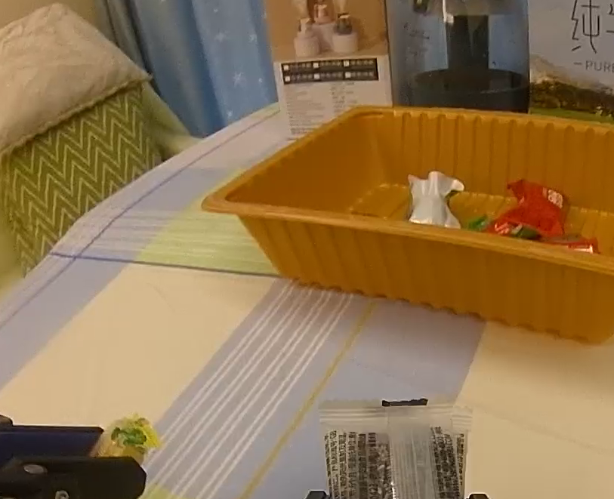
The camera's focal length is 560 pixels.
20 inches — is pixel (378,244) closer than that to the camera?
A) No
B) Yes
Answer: B
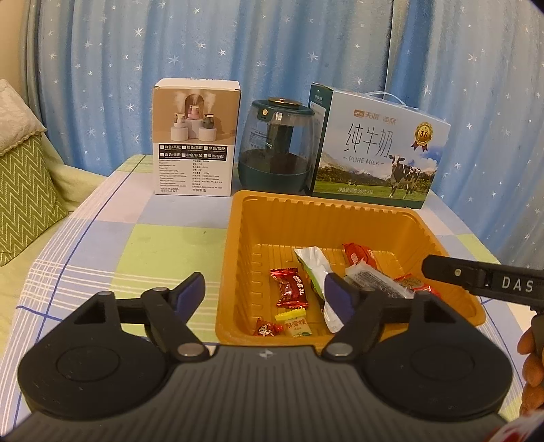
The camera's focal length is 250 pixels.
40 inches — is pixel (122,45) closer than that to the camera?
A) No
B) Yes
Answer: B
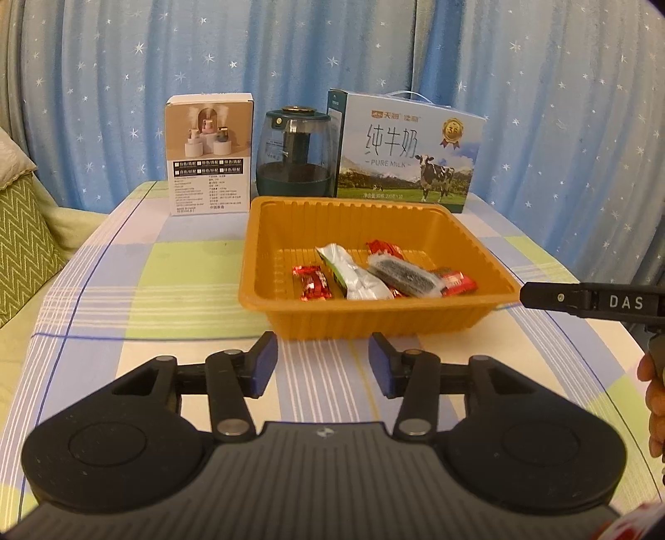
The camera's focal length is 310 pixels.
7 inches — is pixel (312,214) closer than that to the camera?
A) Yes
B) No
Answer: B
